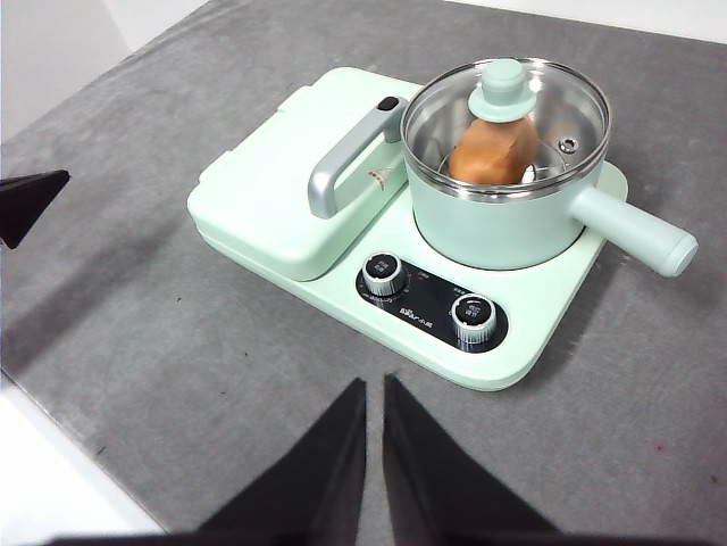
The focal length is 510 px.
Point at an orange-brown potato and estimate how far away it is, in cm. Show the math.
Location: (493, 152)
Edges: (453, 150), (535, 150)
Span in the image = 535 - 453 = 82 px
Real span: about 6.4 cm
Depth = focal length * real span / span in the image = 510 * 6.4 / 82 = 39.8 cm
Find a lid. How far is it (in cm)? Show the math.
Location: (493, 90)
Edges: (402, 140), (610, 115)
Span in the image = sqrt((610 - 402)^2 + (140 - 115)^2) = 209 px
Real span: about 15.4 cm
Depth = focal length * real span / span in the image = 510 * 15.4 / 209 = 37.6 cm
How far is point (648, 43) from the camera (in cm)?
66.6
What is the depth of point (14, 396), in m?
0.49
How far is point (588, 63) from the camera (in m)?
0.66
